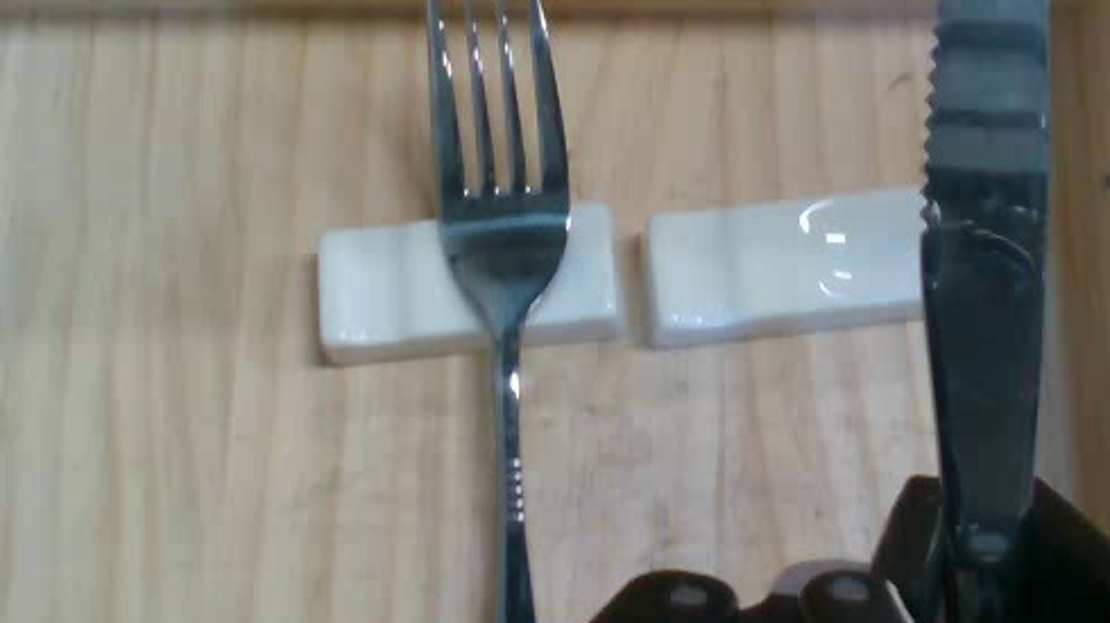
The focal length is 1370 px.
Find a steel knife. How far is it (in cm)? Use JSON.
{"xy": [988, 234], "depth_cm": 16.7}
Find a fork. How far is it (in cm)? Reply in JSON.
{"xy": [497, 234], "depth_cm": 34.2}
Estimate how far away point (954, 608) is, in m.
0.17
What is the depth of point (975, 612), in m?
0.17
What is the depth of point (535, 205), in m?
0.34
